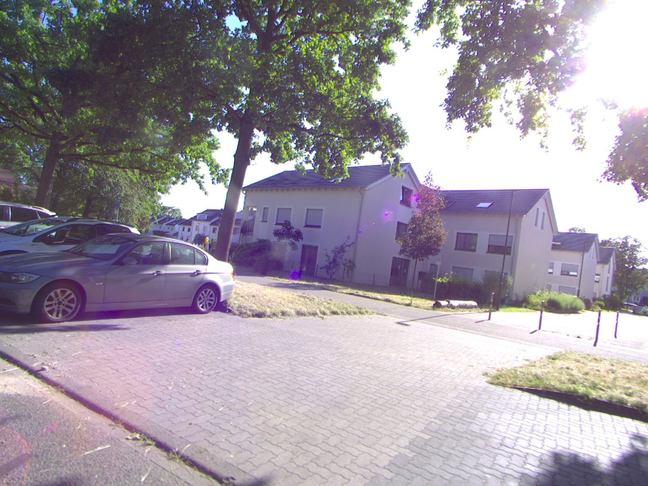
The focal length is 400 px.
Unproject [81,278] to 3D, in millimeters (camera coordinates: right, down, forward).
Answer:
(-3702, 524, 6117)

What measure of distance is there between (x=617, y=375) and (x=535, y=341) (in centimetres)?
426

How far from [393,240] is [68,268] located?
28102 millimetres

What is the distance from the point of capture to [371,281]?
25.2 metres

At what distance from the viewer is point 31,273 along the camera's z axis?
569 centimetres

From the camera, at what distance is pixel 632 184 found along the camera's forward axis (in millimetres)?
11119

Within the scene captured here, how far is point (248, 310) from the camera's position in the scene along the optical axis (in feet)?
29.1

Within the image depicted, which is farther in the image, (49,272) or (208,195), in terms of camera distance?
(208,195)

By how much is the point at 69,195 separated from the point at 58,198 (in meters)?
1.76

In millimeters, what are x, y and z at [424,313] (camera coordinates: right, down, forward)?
(3487, 2373, 13816)

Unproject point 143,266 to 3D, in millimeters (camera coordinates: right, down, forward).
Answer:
(-3154, 397, 7019)

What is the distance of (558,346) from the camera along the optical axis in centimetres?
1047

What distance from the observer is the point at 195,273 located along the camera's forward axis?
795 centimetres

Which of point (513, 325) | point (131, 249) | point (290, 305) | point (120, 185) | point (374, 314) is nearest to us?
point (131, 249)

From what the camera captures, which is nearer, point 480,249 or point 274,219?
point 480,249

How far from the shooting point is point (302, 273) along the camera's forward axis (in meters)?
29.4

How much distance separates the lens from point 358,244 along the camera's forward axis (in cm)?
2915

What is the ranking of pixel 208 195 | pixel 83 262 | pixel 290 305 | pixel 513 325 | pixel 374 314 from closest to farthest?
pixel 83 262, pixel 290 305, pixel 374 314, pixel 513 325, pixel 208 195

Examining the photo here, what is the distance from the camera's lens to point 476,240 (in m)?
37.2

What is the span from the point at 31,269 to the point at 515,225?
32.0 m

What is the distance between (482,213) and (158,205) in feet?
129

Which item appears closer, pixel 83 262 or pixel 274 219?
pixel 83 262

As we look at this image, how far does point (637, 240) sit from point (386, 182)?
67641mm
